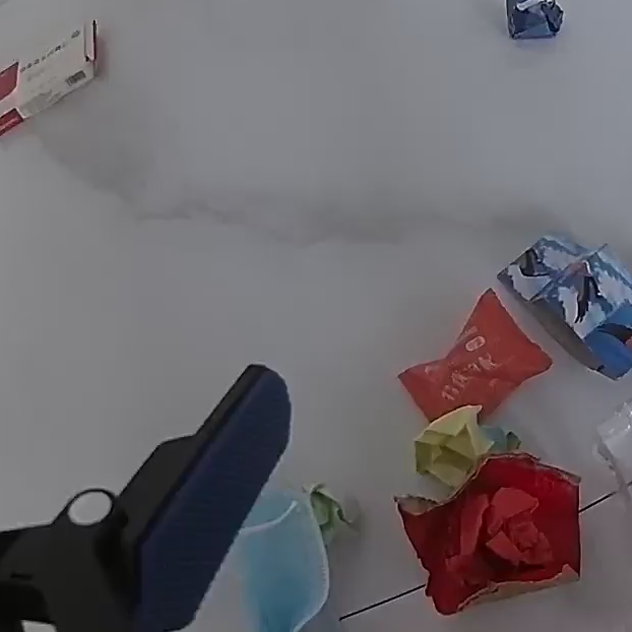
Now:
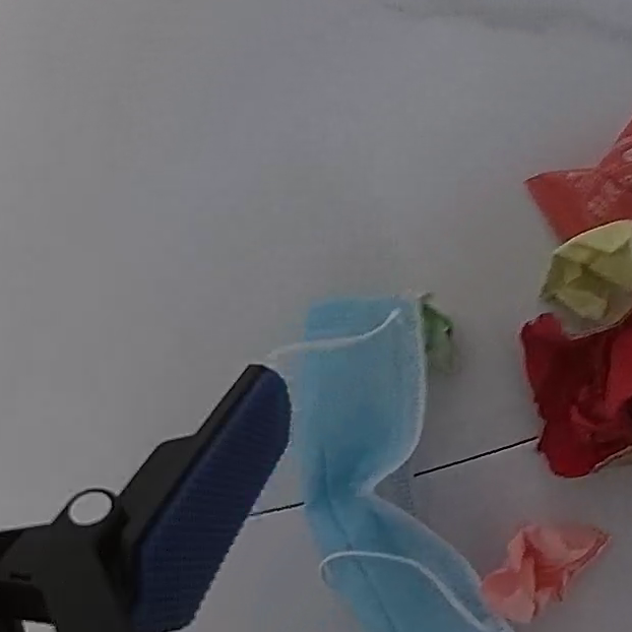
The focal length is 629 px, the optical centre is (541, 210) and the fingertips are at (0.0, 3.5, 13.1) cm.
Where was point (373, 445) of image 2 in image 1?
[298, 602]
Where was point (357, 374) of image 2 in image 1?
[275, 550]
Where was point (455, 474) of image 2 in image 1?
[366, 617]
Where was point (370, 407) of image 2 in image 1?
[289, 574]
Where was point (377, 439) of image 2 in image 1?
[299, 597]
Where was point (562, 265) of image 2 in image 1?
[424, 448]
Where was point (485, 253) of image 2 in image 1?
[370, 441]
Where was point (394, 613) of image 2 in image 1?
out of view
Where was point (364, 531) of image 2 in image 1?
out of view
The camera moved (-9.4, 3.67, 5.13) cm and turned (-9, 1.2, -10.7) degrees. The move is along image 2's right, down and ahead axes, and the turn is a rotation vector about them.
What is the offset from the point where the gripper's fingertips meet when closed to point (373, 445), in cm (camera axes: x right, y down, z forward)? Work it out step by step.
In image 1: (298, 602)
Lens distortion: too large to triangulate
Estimated depth ≈ 22.1 cm
Right of the camera ≈ -6.4 cm
Down from the camera ≈ 9.0 cm
Offset = (right, down, depth) − fingertips = (-6.4, 9.0, 22.1) − (0.0, 3.5, 13.1) = (-6.4, 5.5, 9.0) cm
Between the fingers? no
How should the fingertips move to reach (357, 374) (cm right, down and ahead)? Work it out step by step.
In image 1: (275, 550)
Lens distortion: too large to triangulate
Estimated depth ≈ 22.6 cm
Right of the camera ≈ -7.0 cm
Down from the camera ≈ 6.2 cm
Offset = (right, down, depth) − fingertips = (-7.0, 6.2, 22.6) − (0.0, 3.5, 13.1) = (-7.0, 2.7, 9.5) cm
Between the fingers? no
